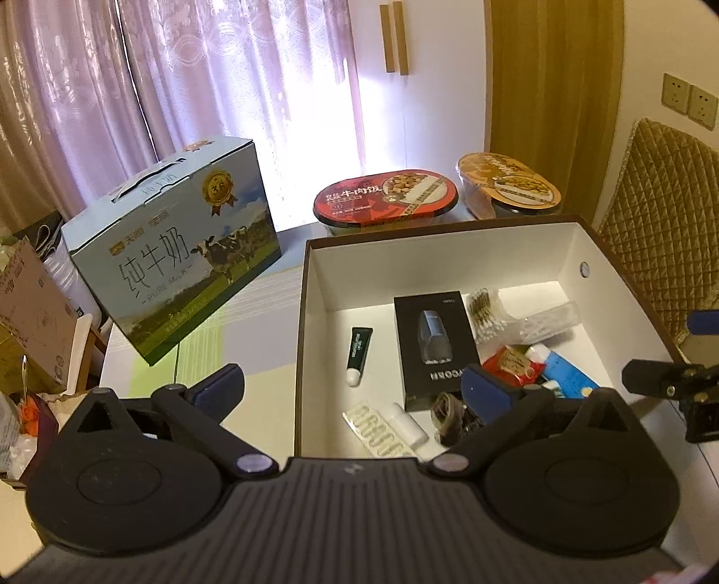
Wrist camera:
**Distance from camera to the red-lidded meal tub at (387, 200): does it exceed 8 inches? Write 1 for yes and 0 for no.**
1

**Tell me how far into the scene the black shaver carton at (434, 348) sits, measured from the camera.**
12.9 inches

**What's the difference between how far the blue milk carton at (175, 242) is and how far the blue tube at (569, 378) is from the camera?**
2.7 inches

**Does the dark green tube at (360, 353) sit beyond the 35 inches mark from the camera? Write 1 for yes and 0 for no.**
0

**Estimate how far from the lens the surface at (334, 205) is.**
18.1 inches

